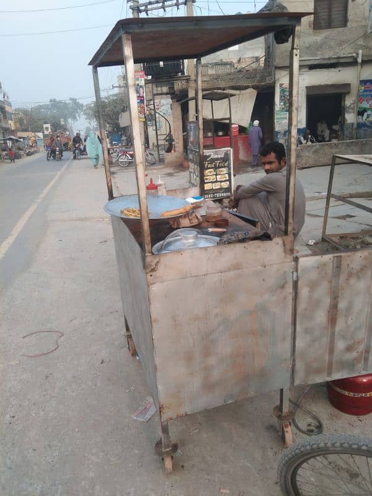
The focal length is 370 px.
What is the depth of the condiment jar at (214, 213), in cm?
275.8
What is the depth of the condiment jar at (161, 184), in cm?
346.6
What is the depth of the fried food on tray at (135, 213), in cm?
256.1
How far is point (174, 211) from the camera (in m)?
2.60
